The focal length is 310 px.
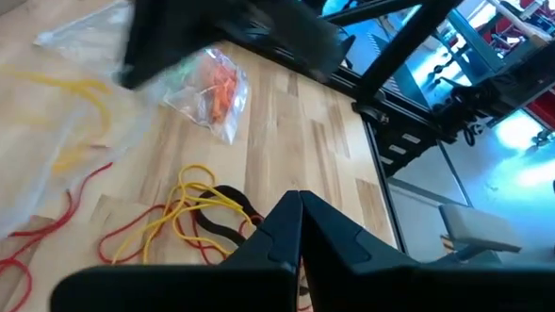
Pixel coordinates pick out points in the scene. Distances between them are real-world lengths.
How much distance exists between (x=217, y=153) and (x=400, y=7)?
37.6 cm

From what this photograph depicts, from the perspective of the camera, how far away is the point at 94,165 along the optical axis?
0.279m

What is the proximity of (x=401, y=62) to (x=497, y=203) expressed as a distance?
2.657m

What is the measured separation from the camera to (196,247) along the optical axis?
0.280m

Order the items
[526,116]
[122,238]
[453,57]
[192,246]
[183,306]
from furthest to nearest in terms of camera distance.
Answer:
1. [526,116]
2. [453,57]
3. [192,246]
4. [122,238]
5. [183,306]

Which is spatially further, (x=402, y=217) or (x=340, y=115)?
(x=402, y=217)

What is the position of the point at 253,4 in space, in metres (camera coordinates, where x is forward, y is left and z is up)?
(0.129, 0.010, 0.065)

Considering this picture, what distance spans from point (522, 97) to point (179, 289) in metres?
0.783

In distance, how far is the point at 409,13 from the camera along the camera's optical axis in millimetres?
519

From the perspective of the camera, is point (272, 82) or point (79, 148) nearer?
point (79, 148)

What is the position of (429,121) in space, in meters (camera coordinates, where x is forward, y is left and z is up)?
(0.684, -0.340, 0.078)

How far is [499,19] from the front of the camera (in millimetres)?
3016

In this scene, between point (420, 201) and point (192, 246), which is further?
point (420, 201)

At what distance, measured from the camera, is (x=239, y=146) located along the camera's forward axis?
386mm

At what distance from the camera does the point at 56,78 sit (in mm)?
313

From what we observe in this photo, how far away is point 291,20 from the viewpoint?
0.127 m

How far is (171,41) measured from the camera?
0.171 meters

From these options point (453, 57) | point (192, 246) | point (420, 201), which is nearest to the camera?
point (192, 246)

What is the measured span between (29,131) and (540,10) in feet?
13.339

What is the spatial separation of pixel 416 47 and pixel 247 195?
0.405 meters

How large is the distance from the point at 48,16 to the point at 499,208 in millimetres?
3079

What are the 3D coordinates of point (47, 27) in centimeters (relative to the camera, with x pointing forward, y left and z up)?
(34.8, 26.9, 15.0)

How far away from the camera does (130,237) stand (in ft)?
0.844
